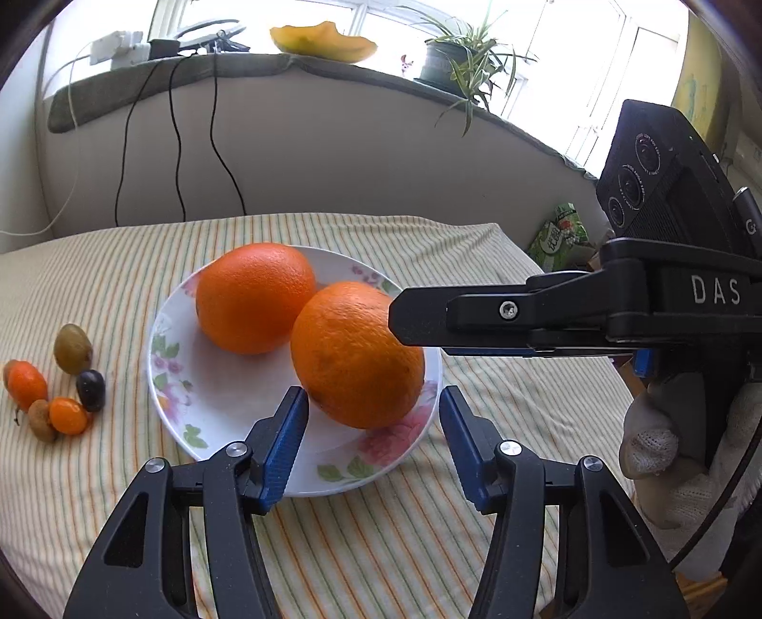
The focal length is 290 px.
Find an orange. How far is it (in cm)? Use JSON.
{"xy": [355, 370], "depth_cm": 11.2}
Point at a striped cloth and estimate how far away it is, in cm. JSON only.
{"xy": [395, 546], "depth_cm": 11.9}
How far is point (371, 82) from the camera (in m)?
0.349
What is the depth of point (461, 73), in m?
0.311
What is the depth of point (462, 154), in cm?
49.7
